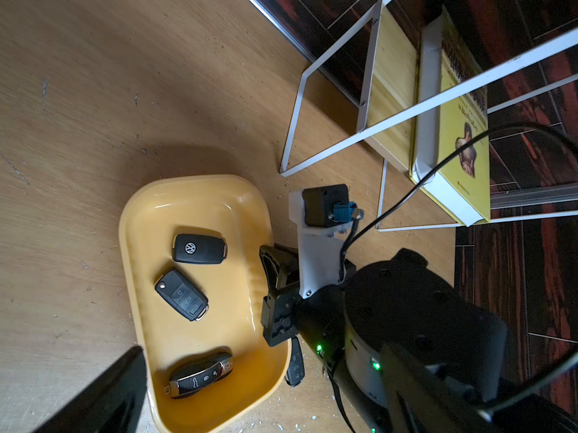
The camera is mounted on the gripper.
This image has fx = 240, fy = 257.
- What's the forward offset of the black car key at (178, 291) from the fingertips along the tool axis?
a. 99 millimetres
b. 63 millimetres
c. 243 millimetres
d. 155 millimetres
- d
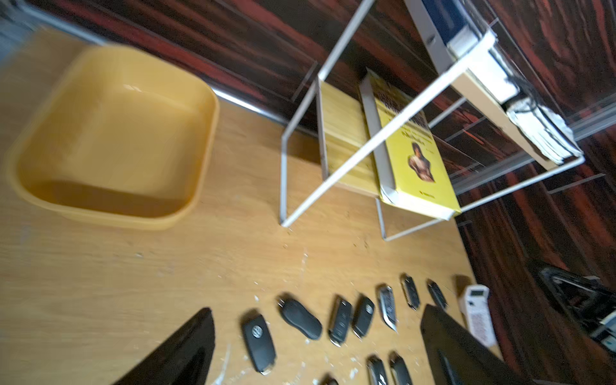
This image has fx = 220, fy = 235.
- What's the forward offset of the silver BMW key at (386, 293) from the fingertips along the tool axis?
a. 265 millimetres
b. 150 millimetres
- a
